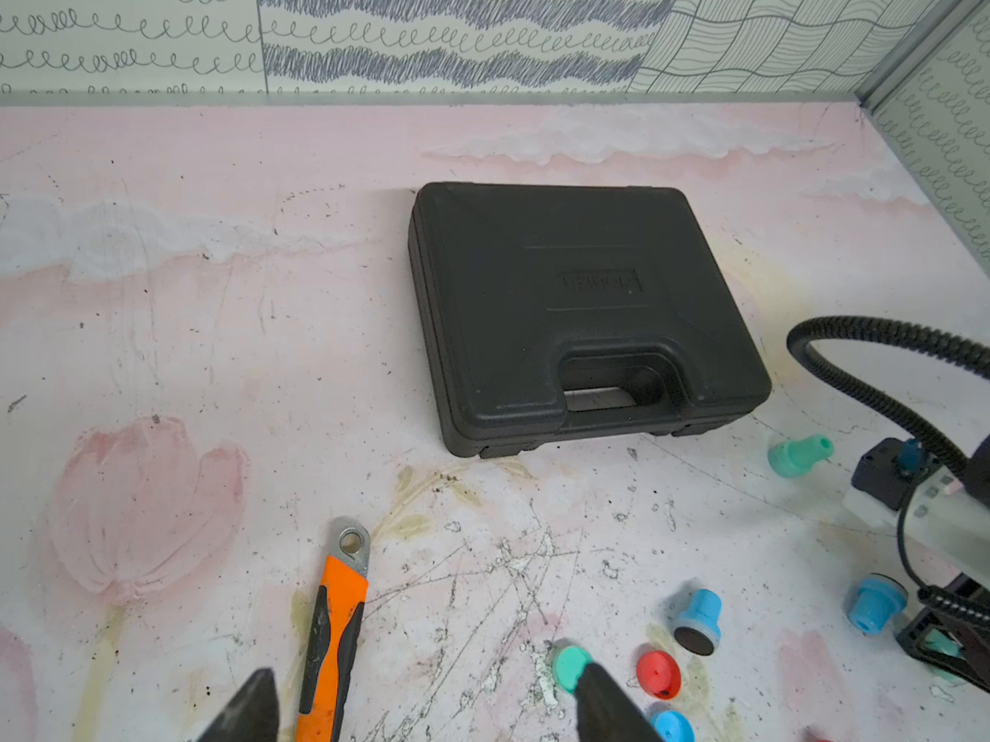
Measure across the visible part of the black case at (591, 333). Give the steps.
Actual size ~ 18.4 cm
Endpoints: (575, 186), (603, 435)
Size in the image = sqrt((603 - 575)**2 + (435 - 186)**2) = 251 px
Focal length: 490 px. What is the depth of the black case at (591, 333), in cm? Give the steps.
Depth = focal length * actual size / size in the image = 490 * 18.4 / 251 = 35.9 cm
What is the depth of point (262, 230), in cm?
39.2
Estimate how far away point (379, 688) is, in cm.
28.4
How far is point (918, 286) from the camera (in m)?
0.52
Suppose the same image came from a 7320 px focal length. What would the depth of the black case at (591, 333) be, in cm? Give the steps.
Depth = focal length * actual size / size in the image = 7320 * 18.4 / 251 = 536.6 cm
